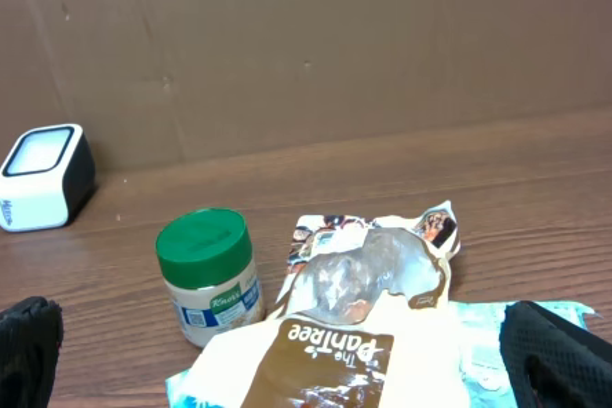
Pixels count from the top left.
Which way to the green lid from the tool tip, left or right?
=> Left
how much further does the gripper need to advance to be level with the green lid
Answer in millimetres. A rough figure will do. Write numbers in words.
=> One hundred seventy-four millimetres
